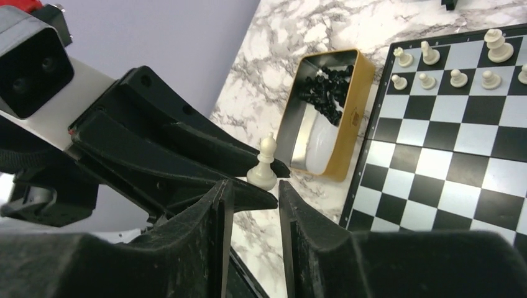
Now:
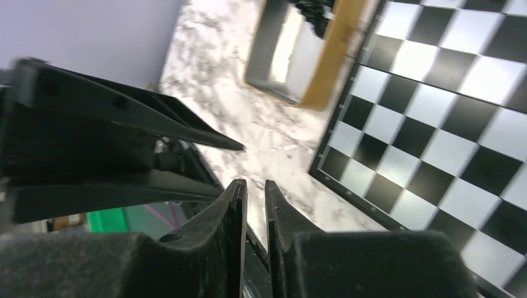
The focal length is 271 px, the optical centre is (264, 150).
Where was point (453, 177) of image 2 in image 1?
[469, 220]
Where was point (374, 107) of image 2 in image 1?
[386, 170]
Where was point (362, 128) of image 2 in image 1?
[380, 189]
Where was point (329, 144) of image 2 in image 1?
[353, 207]
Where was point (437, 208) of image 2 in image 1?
hidden
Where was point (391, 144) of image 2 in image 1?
[409, 199]
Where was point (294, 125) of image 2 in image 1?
[317, 197]
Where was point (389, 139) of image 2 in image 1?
[406, 195]
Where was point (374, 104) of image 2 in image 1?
[386, 168]
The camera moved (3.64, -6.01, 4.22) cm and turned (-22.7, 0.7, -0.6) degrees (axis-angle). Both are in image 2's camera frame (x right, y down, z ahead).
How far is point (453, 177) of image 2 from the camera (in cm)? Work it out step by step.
Same point in image 1: (469, 220)
Lens distortion: small
Without the rotation = (469, 220) rotated by (22.7, -0.7, 0.6) degrees = (459, 113)
Parallax in y = 113 − 177 = -64 px
Pixels from centre = 113 − 150 = -37 px
Depth = (focal length × move down − pixels from centre × move ahead) / parallax = (271 × (-6.01) − (-37) × 4.22) / (-64) = (-1628.71 − (-156.14)) / (-64) = -1472.57 / (-64) = 23.0 cm
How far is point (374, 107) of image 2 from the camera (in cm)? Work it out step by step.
Same point in image 1: (386, 170)
Lens distortion: small
Without the rotation = (386, 170) rotated by (22.7, -0.7, 0.6) degrees = (388, 61)
Parallax in y = 61 − 107 = -46 px
Pixels from centre = 61 − 150 = -89 px
Depth = (focal length × move down − pixels from centre × move ahead) / parallax = (271 × (-6.01) − (-89) × 4.22) / (-46) = (-1628.71 − (-375.58)) / (-46) = -1253.13 / (-46) = 27.2 cm
